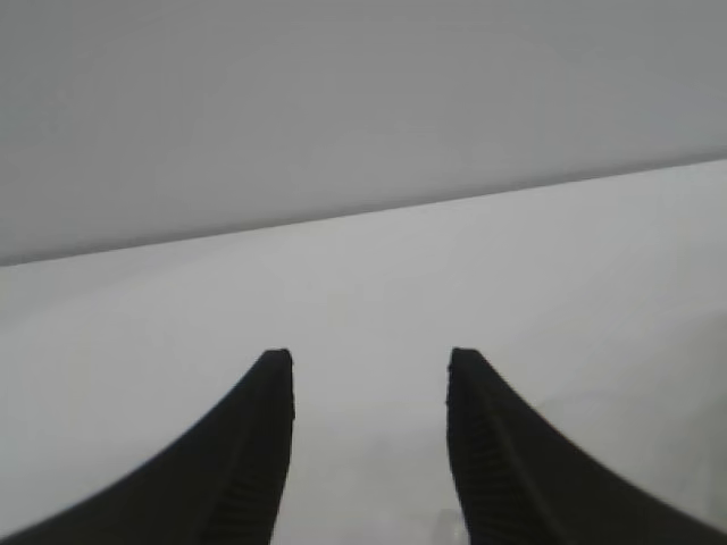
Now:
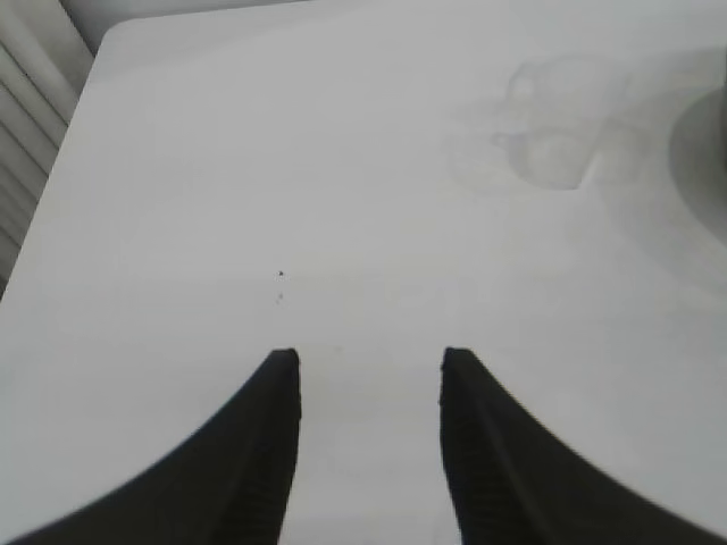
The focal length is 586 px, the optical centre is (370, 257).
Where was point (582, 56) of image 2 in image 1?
[557, 340]
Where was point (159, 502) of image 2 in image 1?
on the gripper
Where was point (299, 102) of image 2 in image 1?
[97, 460]
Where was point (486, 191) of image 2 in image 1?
out of view
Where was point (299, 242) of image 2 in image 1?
out of view
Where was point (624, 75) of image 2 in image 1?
[630, 371]
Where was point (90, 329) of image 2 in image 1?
out of view
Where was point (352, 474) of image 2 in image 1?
out of view
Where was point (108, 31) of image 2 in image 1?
out of view
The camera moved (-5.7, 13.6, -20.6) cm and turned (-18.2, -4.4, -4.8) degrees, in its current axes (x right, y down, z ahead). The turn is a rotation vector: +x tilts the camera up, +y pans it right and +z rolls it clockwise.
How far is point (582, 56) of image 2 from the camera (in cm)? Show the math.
Same point in image 1: (557, 340)
Lens distortion: small
Corrected for the turn = (557, 340) rotated by (18.2, 4.4, 4.8) degrees = (609, 170)
Disparity in y = 170 - 56 = 114 px
Pixels from centre = 170 - 257 = -87 px
Depth = (focal length × move down - pixels from centre × move ahead) / disparity = (586 × 13.6 - (-87) × (-20.6)) / 114 = (7969.6 - 1792.2) / 114 = 6177.4 / 114 = 54.2 cm
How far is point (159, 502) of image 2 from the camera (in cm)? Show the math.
Same point in image 1: it moves with the camera, so can't triangulate
Estimated depth ≈ 6.9 cm
